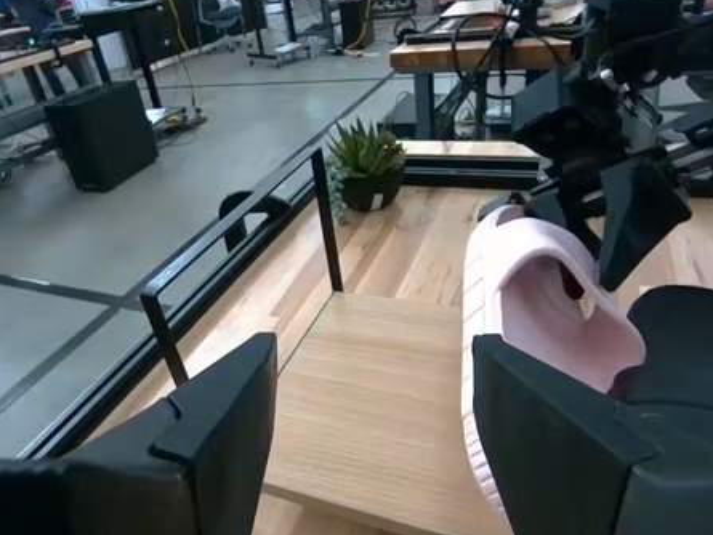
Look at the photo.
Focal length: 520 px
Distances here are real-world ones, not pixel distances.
> Can you measure the spot at <82, 8> to the spot at <310, 298>? Round it. Don't use digits.
four hundred thirty-two centimetres
> Checking: how far is the spot at <180, 34> from the spot at <338, 63>? Round it. Don't use digits.
one hundred seventy-four centimetres
> How far does the camera sit from the spot at <284, 396>? Round it. Don't use digits.
thirty-seven centimetres
> is the spot at <180, 34> closer than 200 centimetres to the camera
no
> Estimate how far from the lens the spot at <505, 149> is. Round it. Don't use digits.
eighty-two centimetres
